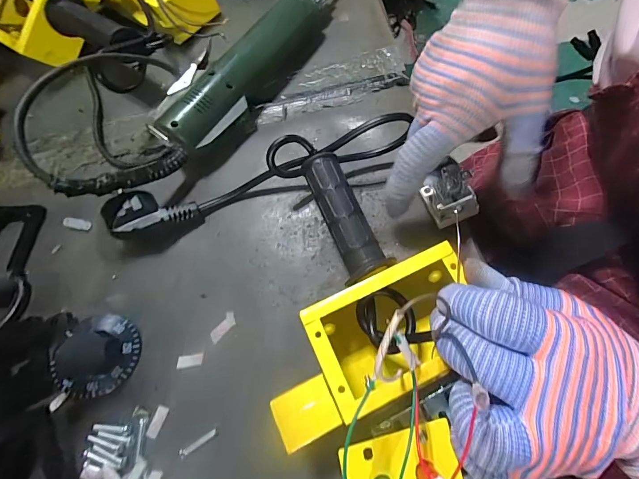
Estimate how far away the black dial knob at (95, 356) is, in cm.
22.1
